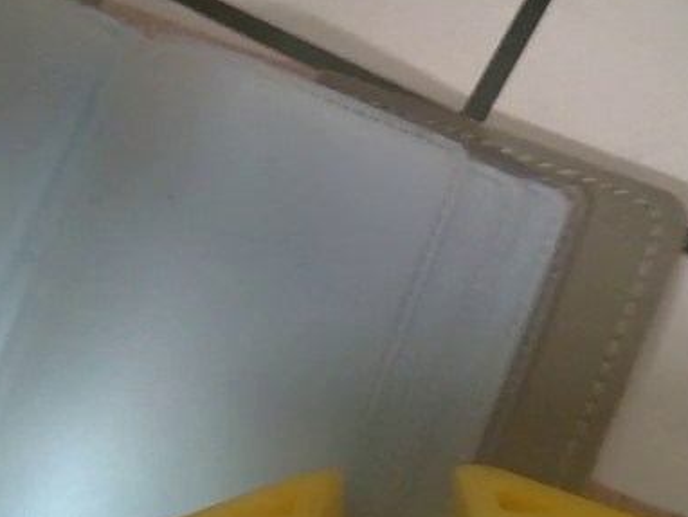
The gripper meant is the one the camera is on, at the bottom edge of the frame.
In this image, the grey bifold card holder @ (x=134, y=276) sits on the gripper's left.
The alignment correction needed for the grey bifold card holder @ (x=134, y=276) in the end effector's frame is 3.9 cm to the left and 2.1 cm up.
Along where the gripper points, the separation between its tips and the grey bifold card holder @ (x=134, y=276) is 2.4 cm.
